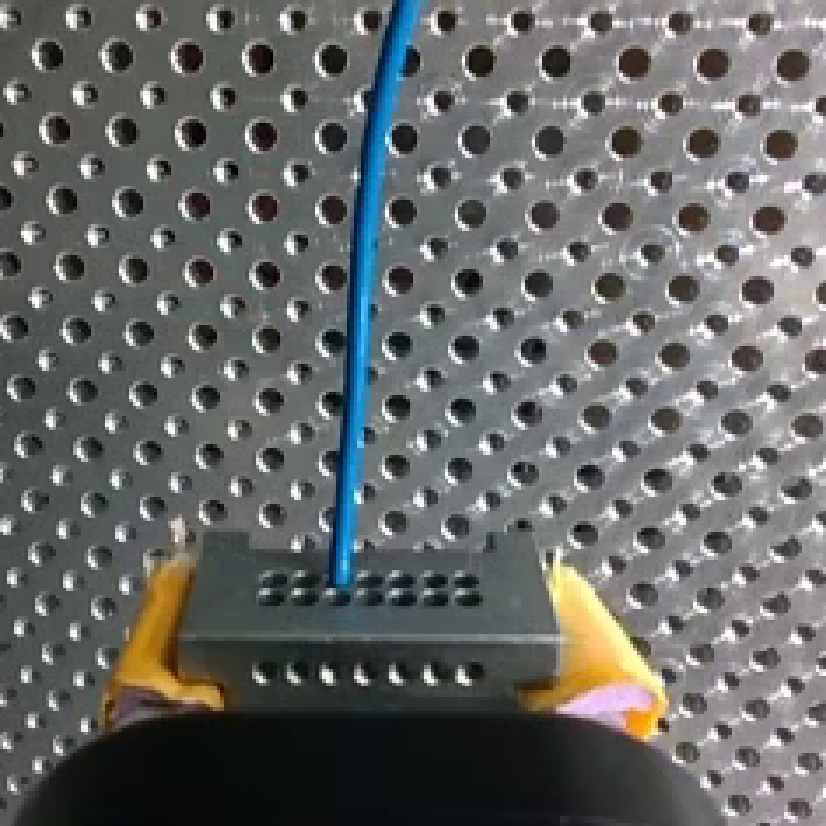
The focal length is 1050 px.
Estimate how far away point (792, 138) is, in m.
0.282
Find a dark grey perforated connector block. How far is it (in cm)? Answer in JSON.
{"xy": [439, 635], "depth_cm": 10.8}
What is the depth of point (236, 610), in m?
0.112
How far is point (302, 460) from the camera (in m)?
0.334
